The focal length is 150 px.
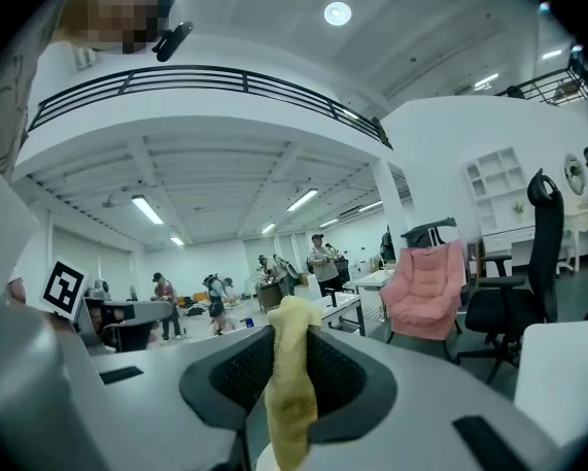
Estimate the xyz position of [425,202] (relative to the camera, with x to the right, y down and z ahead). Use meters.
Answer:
(2.564, -0.680, 2.464)

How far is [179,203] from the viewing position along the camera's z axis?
2.73 metres

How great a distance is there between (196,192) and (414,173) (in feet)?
14.11

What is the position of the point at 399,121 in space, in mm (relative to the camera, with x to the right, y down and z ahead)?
(2314, -2575, 2627)

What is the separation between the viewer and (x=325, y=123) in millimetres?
1840

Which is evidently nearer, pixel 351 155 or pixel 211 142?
pixel 211 142

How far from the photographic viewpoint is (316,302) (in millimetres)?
1673

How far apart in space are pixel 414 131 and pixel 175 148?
4.17 metres

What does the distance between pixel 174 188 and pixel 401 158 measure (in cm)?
446.0

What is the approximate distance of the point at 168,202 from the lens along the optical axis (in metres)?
2.38

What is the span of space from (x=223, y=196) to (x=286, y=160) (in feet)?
5.44

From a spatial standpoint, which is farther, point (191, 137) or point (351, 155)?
point (351, 155)

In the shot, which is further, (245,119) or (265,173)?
(265,173)

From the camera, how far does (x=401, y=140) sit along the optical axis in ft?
8.88

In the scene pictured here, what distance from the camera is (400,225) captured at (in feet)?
7.36

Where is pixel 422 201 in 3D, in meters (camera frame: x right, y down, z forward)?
(2.531, -0.706, 2.515)

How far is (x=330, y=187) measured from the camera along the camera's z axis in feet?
13.11

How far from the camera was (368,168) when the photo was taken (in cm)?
310.4

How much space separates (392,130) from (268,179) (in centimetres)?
303.3

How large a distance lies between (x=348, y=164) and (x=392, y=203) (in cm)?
127.2

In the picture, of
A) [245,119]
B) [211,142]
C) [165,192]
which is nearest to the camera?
[245,119]

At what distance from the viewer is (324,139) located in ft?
5.85

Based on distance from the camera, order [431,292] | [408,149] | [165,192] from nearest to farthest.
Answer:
[431,292] < [165,192] < [408,149]
